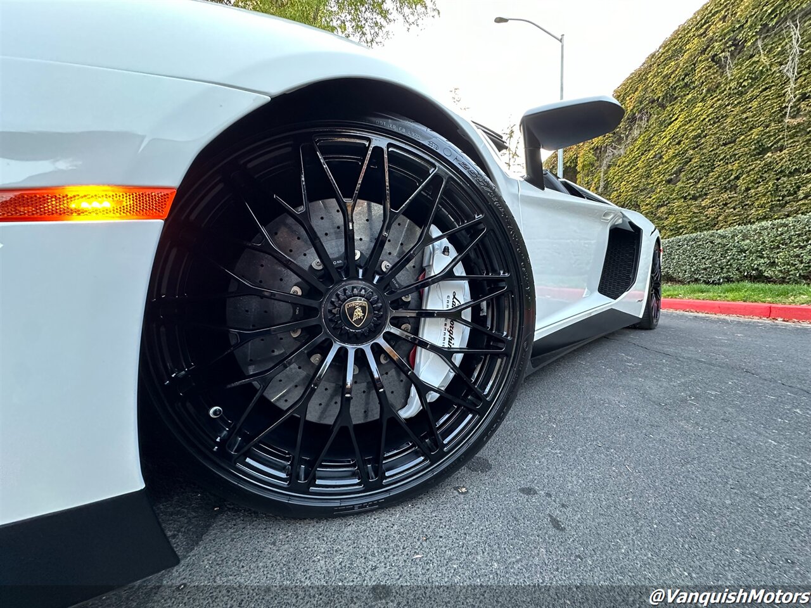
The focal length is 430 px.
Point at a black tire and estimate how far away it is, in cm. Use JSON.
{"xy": [219, 277], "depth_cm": 70.5}
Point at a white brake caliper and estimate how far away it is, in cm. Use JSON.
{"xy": [439, 324], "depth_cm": 80.7}
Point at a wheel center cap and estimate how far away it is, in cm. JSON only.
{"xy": [355, 313], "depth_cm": 69.0}
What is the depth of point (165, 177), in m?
0.526
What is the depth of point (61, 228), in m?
0.474
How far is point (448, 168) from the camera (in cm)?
73.2
